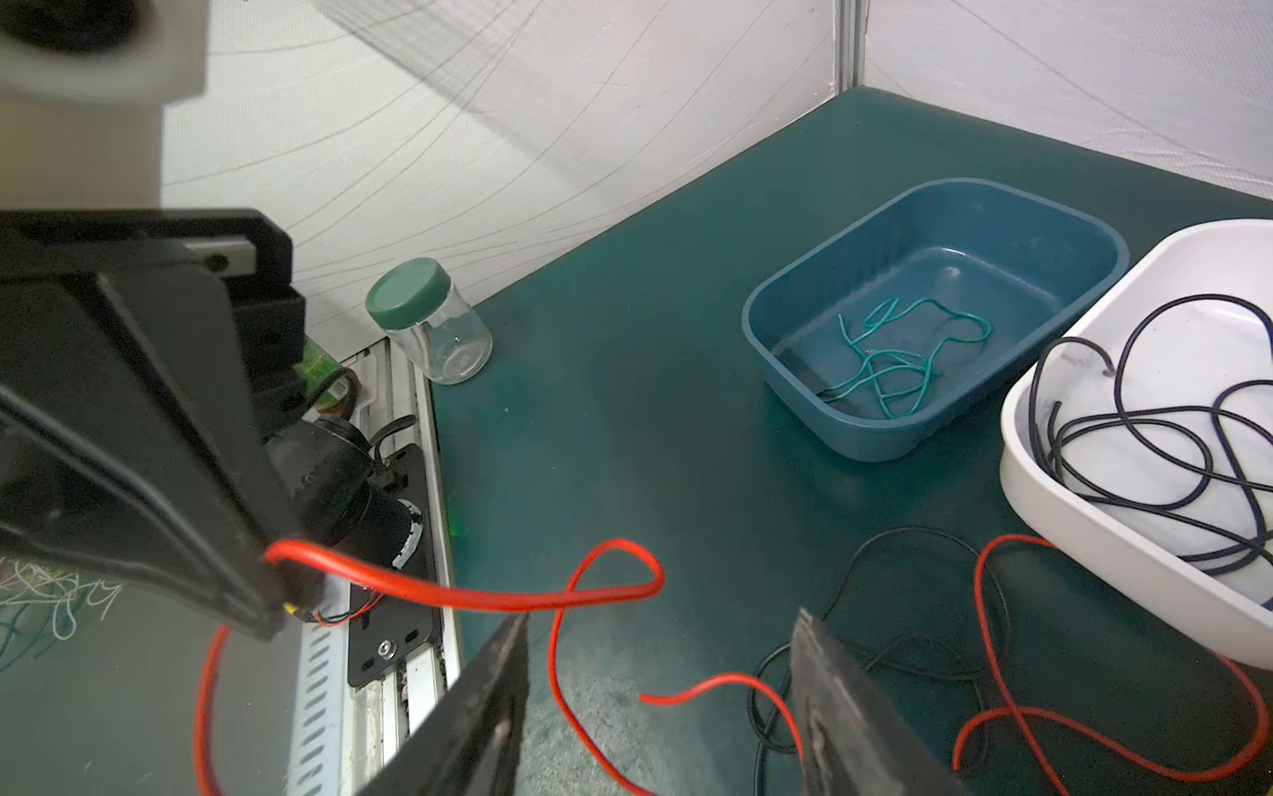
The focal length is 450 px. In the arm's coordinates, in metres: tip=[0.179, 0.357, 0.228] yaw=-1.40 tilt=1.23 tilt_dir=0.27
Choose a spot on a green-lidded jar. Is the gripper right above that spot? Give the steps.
Green-lidded jar: at (418, 305)
Going straight down, the gripper lands at: (753, 752)
Gap right in the picture ≈ -0.265 m
Gap up in the picture ≈ 0.324 m
Picture right, in the arm's axes = (cos(yaw), sin(yaw)) = (cos(-1.40), sin(-1.40)) = (0.170, -0.985)
Picture up, in the arm's axes = (-sin(yaw), cos(yaw)) = (0.985, 0.170)
Move = gap right × picture right + gap up × picture up = -0.265 × (0.170, -0.985) + 0.324 × (0.985, 0.170) = (0.274, 0.316) m
New position = tip + move = (0.179, 0.357) + (0.274, 0.316) = (0.453, 0.673) m
Distance to move = √(0.274² + 0.316²) = 0.418 m
Lined up (within 0.02 m)? 0.418 ≥ 0.02, so no
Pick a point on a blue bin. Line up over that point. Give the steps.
Blue bin: at (974, 244)
Going straight down, the gripper lands at: (753, 752)
Gap right in the picture ≈ 0.250 m
Gap up in the picture ≈ 0.324 m
Picture right, in the arm's axes = (cos(yaw), sin(yaw)) = (cos(-1.40), sin(-1.40)) = (0.170, -0.985)
Picture up, in the arm's axes = (-sin(yaw), cos(yaw)) = (0.985, 0.170)
Move = gap right × picture right + gap up × picture up = 0.250 × (0.170, -0.985) + 0.324 × (0.985, 0.170) = (0.362, -0.191) m
New position = tip + move = (0.179, 0.357) + (0.362, -0.191) = (0.541, 0.166) m
Distance to move = √(0.362² + (-0.191)²) = 0.409 m
Lined up before moving (within 0.02 m)? 0.409 ≥ 0.02, so no
